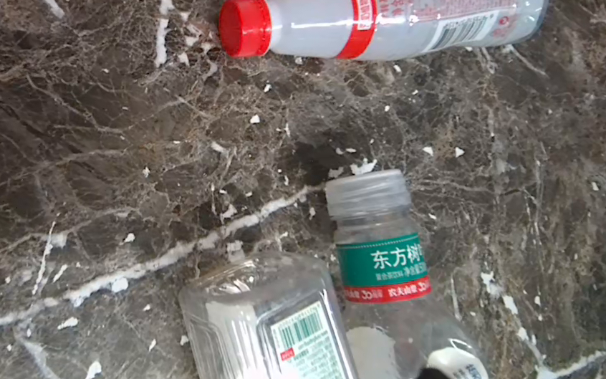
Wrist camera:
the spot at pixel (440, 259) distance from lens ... 35.2 cm
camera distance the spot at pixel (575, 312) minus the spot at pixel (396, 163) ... 9.1 cm
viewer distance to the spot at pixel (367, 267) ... 26.1 cm
